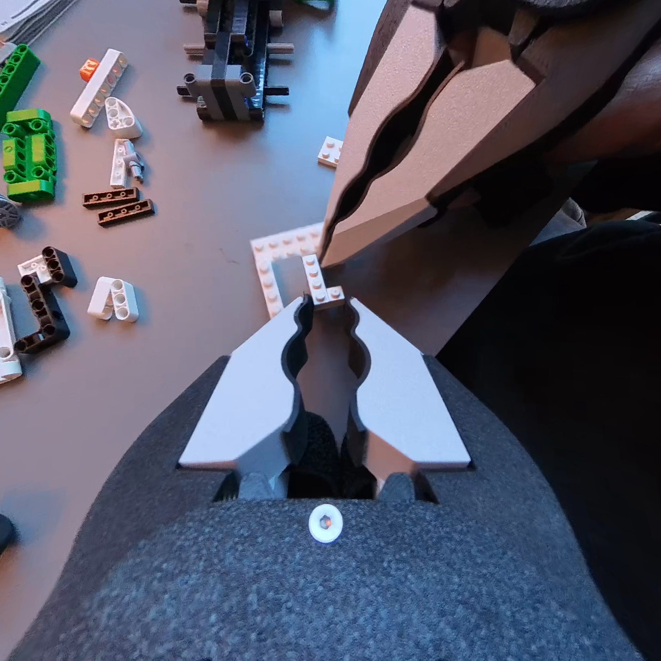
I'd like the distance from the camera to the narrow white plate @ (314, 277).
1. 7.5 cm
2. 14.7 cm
2

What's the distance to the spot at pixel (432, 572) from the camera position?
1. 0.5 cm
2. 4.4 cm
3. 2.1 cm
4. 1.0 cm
2

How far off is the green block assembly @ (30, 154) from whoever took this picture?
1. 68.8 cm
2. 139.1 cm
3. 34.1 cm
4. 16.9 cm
4

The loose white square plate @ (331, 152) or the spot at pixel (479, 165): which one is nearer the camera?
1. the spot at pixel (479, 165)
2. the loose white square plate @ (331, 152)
1

